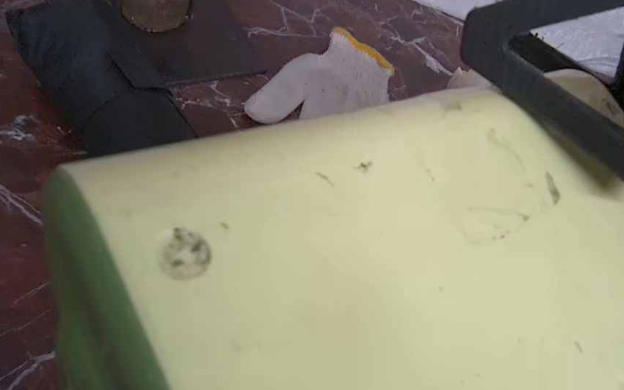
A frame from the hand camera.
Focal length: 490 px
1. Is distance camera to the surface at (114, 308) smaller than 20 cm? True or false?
True
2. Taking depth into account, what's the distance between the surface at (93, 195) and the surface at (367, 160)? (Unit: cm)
6.2 cm
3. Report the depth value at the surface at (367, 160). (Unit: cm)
12.6 cm
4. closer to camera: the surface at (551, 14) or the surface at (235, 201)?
The surface at (235, 201)
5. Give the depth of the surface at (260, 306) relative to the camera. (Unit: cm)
9.7 cm
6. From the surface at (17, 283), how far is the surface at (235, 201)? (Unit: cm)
24.6 cm
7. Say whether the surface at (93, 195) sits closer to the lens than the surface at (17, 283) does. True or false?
True
